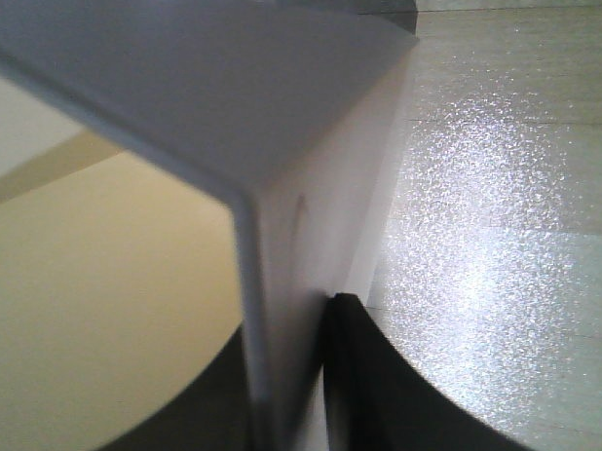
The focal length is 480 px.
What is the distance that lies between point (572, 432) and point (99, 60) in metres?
0.726

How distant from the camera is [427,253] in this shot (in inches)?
25.25

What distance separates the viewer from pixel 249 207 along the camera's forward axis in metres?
0.054

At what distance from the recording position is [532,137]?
0.584 metres

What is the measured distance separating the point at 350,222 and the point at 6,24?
83 mm

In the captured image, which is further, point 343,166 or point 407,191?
point 407,191

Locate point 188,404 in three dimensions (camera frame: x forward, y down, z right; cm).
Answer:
(7.2, 2.6, -1.6)

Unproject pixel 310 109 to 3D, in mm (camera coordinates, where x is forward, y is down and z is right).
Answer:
(78, -19, 2)

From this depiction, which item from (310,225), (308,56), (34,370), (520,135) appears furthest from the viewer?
(520,135)

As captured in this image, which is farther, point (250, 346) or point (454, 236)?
point (454, 236)

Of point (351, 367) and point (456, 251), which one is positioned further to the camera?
point (456, 251)

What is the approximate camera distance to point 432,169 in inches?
24.54

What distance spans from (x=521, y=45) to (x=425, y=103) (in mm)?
126

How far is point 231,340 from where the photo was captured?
3.69 inches

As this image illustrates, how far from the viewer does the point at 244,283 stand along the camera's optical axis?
2.48 inches

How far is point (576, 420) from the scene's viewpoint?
621 millimetres

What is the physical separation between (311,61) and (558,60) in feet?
1.870

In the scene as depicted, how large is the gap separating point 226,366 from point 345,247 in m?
0.052

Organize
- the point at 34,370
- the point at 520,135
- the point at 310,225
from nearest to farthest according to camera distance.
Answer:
1. the point at 310,225
2. the point at 34,370
3. the point at 520,135

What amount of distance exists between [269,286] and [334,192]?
2.7 cm

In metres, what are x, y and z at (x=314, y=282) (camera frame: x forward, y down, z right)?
(0.094, 0.011, 0.003)

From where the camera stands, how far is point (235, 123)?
67 millimetres

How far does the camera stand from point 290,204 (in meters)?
0.065
